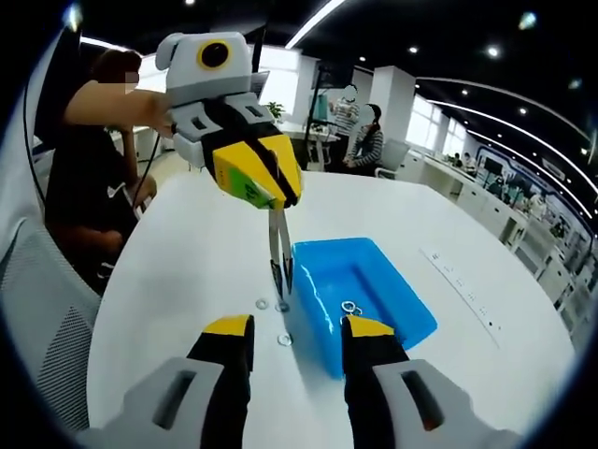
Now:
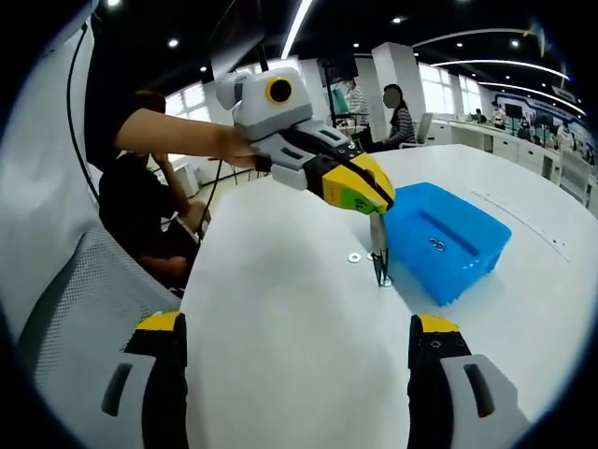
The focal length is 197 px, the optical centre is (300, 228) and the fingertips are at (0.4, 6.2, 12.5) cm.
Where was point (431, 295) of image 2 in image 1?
[328, 368]
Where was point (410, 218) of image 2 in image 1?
[340, 270]
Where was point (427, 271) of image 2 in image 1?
[331, 339]
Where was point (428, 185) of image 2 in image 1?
[368, 241]
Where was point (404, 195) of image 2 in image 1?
[338, 247]
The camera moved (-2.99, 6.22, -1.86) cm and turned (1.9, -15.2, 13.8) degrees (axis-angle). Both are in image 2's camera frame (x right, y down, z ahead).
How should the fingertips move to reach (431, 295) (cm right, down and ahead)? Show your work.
Same point in image 1: (328, 368)
Lens distortion: too large to triangulate
Estimated depth ≈ 15.7 cm
Right of the camera ≈ 13.1 cm
Down from the camera ≈ 6.7 cm
Offset = (right, down, depth) − fingertips = (13.1, 6.7, 15.7) − (0.4, 6.2, 12.5) = (12.7, 0.5, 3.2) cm
If I closed now, would that point be between the fingertips? no
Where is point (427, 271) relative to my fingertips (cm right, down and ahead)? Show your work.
Same point in image 1: (331, 339)
Lens distortion: too large to triangulate
Estimated depth ≈ 16.0 cm
Right of the camera ≈ 12.4 cm
Down from the camera ≈ 4.2 cm
Offset = (right, down, depth) − fingertips = (12.4, 4.2, 16.0) − (0.4, 6.2, 12.5) = (12.0, -2.0, 3.5) cm
If I closed now, would that point be between the fingertips? no
